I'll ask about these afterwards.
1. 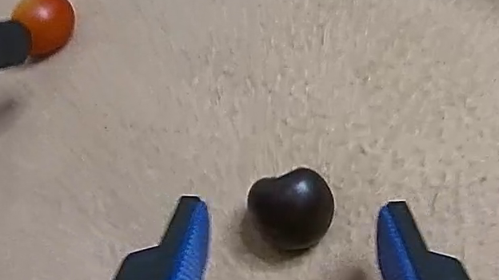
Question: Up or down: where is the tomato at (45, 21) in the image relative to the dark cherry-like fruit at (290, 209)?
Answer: up

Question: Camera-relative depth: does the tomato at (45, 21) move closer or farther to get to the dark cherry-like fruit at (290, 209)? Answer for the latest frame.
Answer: closer

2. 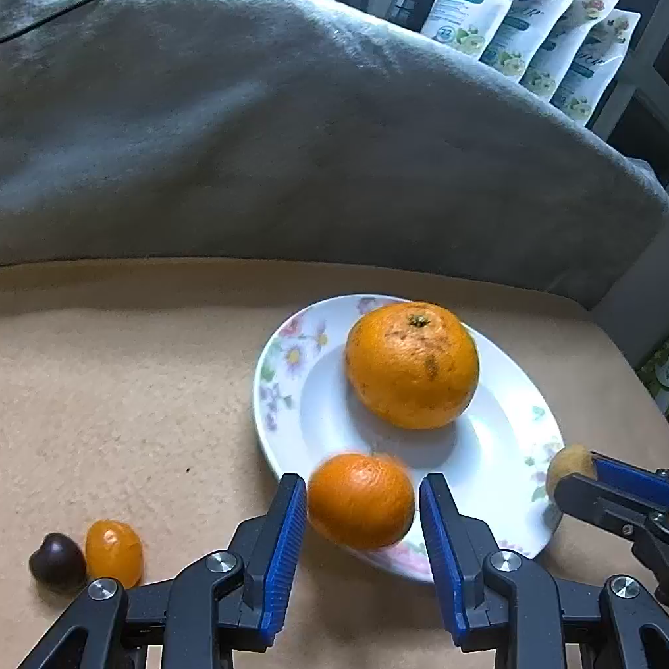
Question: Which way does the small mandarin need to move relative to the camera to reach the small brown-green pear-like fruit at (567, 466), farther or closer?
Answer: farther

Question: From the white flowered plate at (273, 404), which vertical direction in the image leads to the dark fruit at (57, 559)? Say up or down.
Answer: down

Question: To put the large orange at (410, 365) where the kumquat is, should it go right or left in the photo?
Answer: left

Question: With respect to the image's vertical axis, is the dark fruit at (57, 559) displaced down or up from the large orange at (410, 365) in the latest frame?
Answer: down

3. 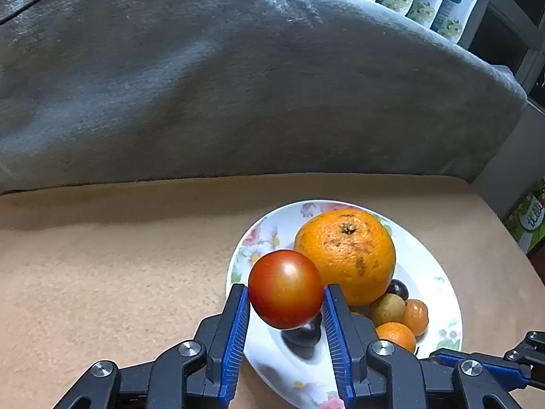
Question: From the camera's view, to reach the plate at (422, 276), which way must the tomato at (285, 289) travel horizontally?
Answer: right

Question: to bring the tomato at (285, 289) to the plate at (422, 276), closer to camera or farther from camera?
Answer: farther

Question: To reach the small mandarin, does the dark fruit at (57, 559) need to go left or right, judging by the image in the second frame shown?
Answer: right

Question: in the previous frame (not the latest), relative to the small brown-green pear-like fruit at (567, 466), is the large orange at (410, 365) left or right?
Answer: left

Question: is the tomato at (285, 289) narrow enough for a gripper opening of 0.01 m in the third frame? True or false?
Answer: false

